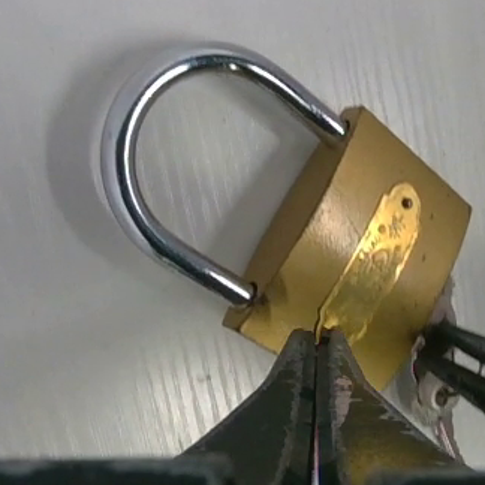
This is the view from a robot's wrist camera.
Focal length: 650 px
If you rotated this photo by 180 degrees, would the brass padlock @ (x=349, y=270) be the lower of the two, compared with the shackle @ (x=186, y=60)? Answer in JSON. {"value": "no"}
If the robot exchanged the positions of the brass padlock @ (x=349, y=270) and the shackle @ (x=186, y=60), would the shackle @ (x=186, y=60) appear on the right or left of the brass padlock @ (x=349, y=270)? Answer in JSON. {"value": "right"}
If every pixel's y were replaced by height minus y, which side would the brass padlock @ (x=349, y=270) land on, right or left? Answer in JSON. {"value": "right"}
